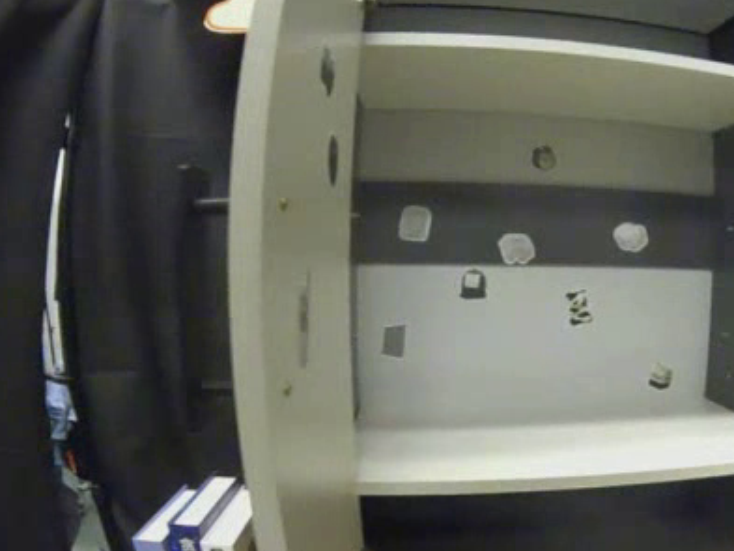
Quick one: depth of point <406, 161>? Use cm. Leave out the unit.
75.8
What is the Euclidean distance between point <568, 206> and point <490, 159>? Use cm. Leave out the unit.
12.3
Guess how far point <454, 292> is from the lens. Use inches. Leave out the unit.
29.8
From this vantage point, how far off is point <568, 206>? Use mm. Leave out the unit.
735
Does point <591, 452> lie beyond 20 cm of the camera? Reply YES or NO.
YES.
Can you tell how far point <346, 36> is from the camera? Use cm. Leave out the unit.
41.7
